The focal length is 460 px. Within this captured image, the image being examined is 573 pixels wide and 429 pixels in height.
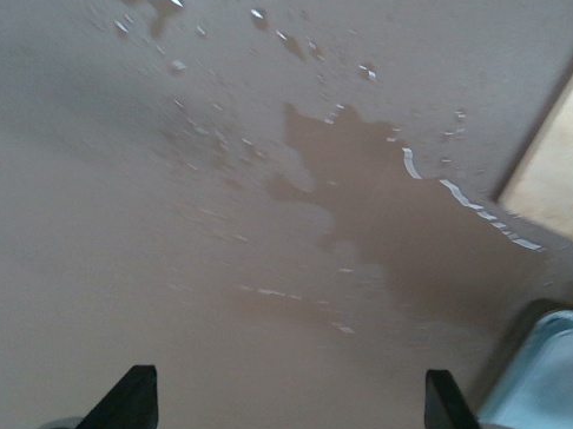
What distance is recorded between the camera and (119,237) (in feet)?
1.400

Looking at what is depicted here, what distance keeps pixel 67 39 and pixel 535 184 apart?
388mm

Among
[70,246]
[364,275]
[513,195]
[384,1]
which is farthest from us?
[70,246]

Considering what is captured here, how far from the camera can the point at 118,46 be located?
1.211 ft

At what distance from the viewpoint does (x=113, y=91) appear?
38.2 cm

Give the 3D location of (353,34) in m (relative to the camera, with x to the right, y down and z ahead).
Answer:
(0.051, -0.135, 0.343)

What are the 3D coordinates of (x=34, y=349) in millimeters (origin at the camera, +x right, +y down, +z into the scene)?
(-257, 138, 482)

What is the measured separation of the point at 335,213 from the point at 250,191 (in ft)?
0.246

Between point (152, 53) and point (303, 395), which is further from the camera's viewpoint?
point (303, 395)

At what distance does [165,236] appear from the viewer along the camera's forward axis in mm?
420

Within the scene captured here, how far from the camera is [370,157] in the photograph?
37.1cm

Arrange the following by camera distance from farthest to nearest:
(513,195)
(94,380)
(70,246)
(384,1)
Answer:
(94,380) > (70,246) > (513,195) > (384,1)

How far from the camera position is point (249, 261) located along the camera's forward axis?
0.418m

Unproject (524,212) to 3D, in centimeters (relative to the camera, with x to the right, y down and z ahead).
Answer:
(19.5, -0.2, 36.0)

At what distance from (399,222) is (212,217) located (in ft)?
0.533

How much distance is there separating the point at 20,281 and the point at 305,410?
0.309m

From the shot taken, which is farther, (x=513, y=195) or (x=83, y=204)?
(x=83, y=204)

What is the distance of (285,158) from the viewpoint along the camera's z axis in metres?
0.381

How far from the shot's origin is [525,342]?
1.298 ft

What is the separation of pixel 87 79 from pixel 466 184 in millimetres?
320

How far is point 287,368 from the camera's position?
17.85 inches

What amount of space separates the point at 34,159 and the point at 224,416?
0.311 m

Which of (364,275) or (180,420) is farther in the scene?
(180,420)
